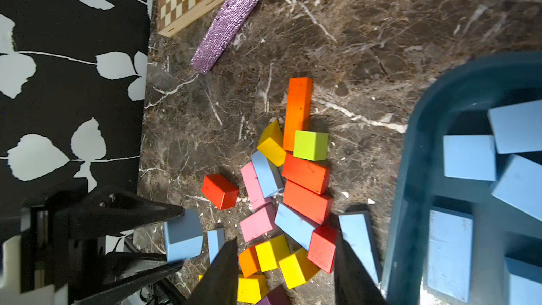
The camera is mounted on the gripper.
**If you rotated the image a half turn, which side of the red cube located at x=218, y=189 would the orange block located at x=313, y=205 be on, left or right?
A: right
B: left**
B

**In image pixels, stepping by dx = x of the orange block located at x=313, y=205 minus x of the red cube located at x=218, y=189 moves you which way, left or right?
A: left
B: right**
B

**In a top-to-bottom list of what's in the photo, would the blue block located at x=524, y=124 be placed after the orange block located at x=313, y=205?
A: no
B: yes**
A

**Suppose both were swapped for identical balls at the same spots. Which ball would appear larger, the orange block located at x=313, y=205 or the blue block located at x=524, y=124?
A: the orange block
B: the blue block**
B

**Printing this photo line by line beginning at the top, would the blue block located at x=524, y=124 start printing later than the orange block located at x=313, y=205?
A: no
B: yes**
A

